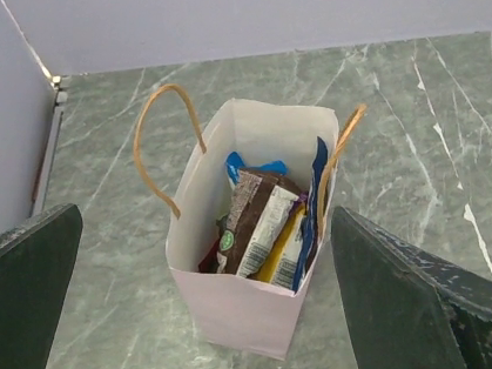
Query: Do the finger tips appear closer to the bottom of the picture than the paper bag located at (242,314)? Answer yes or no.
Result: no
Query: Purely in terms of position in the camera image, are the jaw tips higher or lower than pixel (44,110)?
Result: lower
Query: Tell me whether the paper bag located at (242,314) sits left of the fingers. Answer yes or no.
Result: no
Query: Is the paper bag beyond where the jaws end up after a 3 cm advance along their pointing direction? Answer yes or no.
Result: yes
